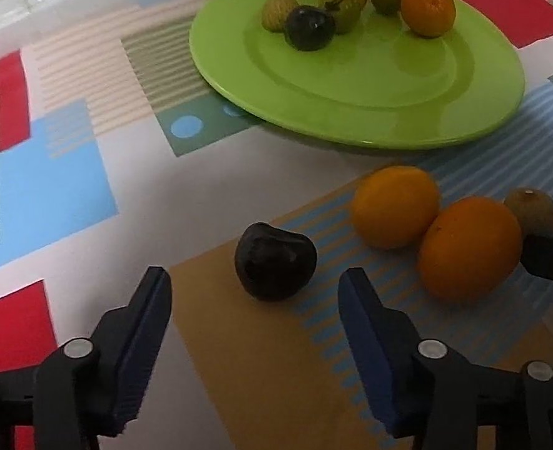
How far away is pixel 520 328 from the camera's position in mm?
132

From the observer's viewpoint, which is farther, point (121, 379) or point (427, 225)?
point (427, 225)

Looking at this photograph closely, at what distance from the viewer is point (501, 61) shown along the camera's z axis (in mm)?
204

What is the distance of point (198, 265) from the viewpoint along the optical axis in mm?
152

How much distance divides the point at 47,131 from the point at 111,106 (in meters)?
0.043

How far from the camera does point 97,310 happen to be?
5.54 inches

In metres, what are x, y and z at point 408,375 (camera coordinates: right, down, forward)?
(0.028, 0.033, 0.075)

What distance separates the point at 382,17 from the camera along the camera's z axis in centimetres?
24.8

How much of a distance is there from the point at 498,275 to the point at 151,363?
11.3 centimetres

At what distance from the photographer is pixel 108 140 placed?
191 mm

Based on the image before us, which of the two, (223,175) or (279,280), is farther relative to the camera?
(223,175)

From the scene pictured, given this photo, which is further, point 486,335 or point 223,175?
point 223,175

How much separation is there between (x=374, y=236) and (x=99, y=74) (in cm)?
20.4

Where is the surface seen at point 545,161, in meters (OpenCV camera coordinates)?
(0.156, -0.031, 0.180)

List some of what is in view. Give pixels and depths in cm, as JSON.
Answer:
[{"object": "brownish-green fruit", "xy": [531, 209], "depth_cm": 13.7}, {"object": "dark plum", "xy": [309, 26], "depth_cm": 20.8}, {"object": "green plate", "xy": [358, 91], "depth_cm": 20.2}]

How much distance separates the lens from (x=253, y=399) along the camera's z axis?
4.89 inches

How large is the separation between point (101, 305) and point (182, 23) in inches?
8.22

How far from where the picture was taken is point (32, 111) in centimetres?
20.6
